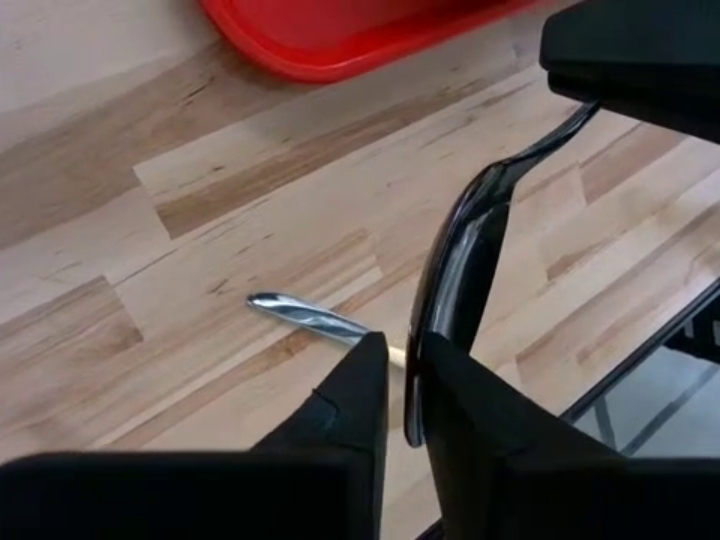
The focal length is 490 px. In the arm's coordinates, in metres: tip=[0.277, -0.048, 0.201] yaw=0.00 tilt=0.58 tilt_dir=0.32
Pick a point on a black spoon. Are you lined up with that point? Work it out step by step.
Black spoon: pixel (459, 257)
Spot straight below the gripper: (198, 256)
Error right in the picture: about 0.014 m
Error up in the picture: about 0.022 m
Picture right, in the arm's axes = (cos(yaw), sin(yaw)) = (cos(0.00), sin(0.00)) = (1.000, 0.000)
Picture up, in the arm's axes = (-sin(yaw), cos(yaw)) = (0.000, 1.000)
Move = error right * picture right + error up * picture up = 0.014 * (1.000, 0.000) + 0.022 * (0.000, 1.000) = (0.014, 0.022) m
Goal = tip + move = (0.277, -0.048) + (0.014, 0.022) = (0.291, -0.026) m
Length of the move = sqrt(0.014^2 + 0.022^2) = 0.026 m
Lined up (within 0.02 m)? 0.026 >= 0.02, so no
